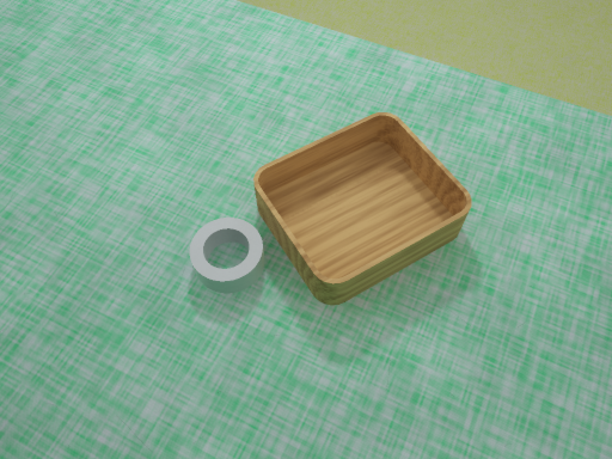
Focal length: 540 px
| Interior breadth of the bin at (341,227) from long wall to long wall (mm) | 102 millimeters |
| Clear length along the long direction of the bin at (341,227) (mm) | 119 millimeters |
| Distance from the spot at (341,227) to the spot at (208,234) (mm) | 97 millimeters |
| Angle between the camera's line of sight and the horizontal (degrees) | 59° |
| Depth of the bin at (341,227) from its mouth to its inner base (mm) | 31 millimeters |
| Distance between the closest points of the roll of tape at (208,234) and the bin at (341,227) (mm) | 12 millimeters |
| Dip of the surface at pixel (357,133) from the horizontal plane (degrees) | 90° |
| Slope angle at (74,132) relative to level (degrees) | 0° |
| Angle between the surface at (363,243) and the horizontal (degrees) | 0° |
